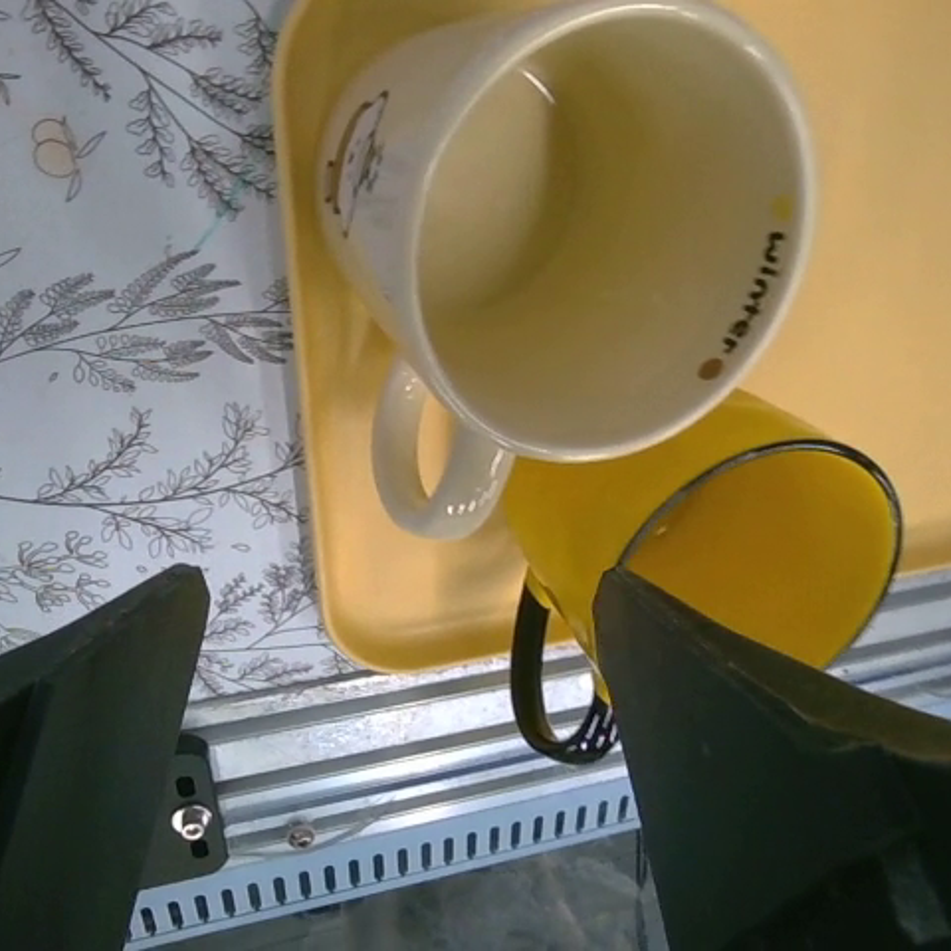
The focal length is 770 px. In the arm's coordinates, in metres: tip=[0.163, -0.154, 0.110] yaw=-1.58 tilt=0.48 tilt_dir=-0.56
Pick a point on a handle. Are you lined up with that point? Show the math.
Handle: pixel (458, 506)
Spot straight below the gripper: (317, 407)
Error right in the picture ≈ 0.022 m
Error up in the picture ≈ -0.002 m
Picture right, in the arm's axes = (cos(yaw), sin(yaw)) = (cos(-1.58), sin(-1.58)) = (-0.009, -1.000)
Picture up, in the arm's axes = (-sin(yaw), cos(yaw)) = (1.000, -0.009)
Move = error right × picture right + error up × picture up = 0.022 × (-0.009, -1.000) + (-0.002) × (1.000, -0.009) = (-0.002, -0.022) m
New position = tip + move = (0.163, -0.154) + (-0.002, -0.022) = (0.161, -0.176) m
Distance to move = √((-0.002)² + (-0.022)²) = 0.022 m
Lined up (within 0.02 m)? 0.022 ≥ 0.02, so no
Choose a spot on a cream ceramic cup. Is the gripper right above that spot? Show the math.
Cream ceramic cup: pixel (567, 187)
Spot straight below the gripper: (317, 407)
Error right in the picture ≈ 0.072 m
Error up in the picture ≈ 0.062 m
Picture right, in the arm's axes = (cos(yaw), sin(yaw)) = (cos(-1.58), sin(-1.58)) = (-0.009, -1.000)
Picture up, in the arm's axes = (-sin(yaw), cos(yaw)) = (1.000, -0.009)
Move = error right × picture right + error up × picture up = 0.072 × (-0.009, -1.000) + 0.062 × (1.000, -0.009) = (0.061, -0.073) m
New position = tip + move = (0.163, -0.154) + (0.061, -0.073) = (0.224, -0.227) m
Distance to move = √(0.061² + (-0.073)²) = 0.095 m
Lined up (within 0.02 m)? 0.095 ≥ 0.02, so no
